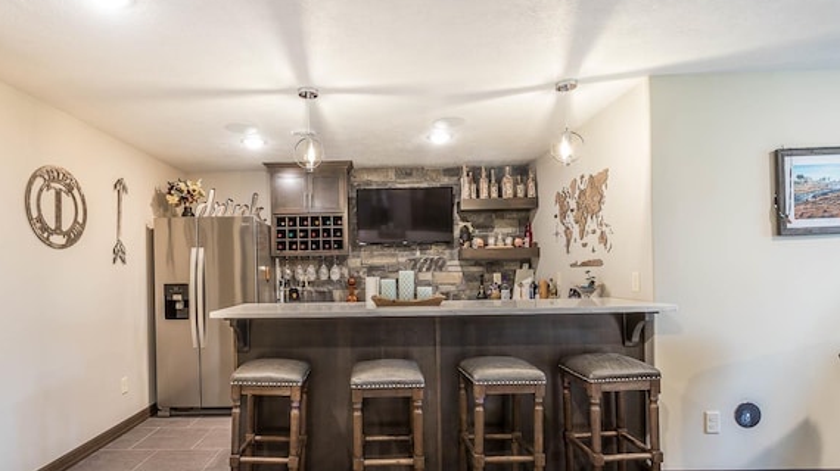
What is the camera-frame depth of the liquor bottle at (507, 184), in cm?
473.0
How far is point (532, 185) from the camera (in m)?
4.707
